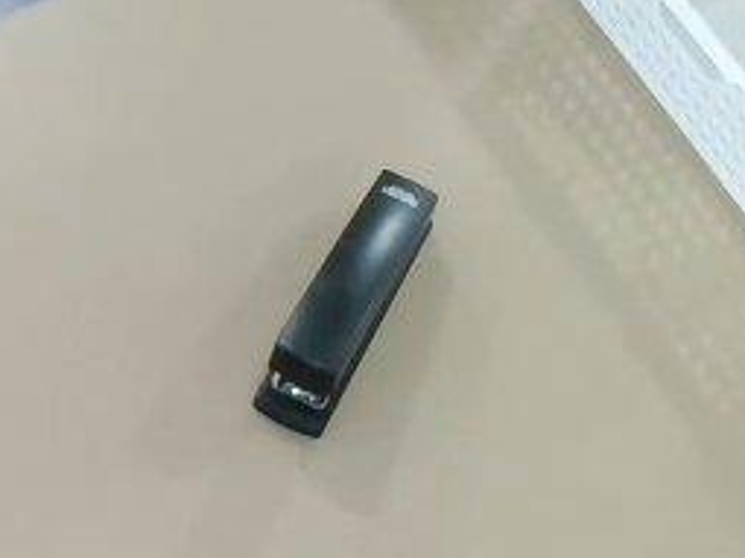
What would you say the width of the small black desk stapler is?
The real width of the small black desk stapler is roughly 0.032 meters.
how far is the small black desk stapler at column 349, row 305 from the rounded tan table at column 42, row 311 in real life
The rounded tan table and the small black desk stapler are 0.142 meters apart.
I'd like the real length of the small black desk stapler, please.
In the real world, the longest dimension of the small black desk stapler is about 0.120 meters.
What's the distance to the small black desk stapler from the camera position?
The z-distance from the camera to the small black desk stapler is 0.419 meters.
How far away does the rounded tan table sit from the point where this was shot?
The z-distance from the camera to the rounded tan table is 0.440 meters.
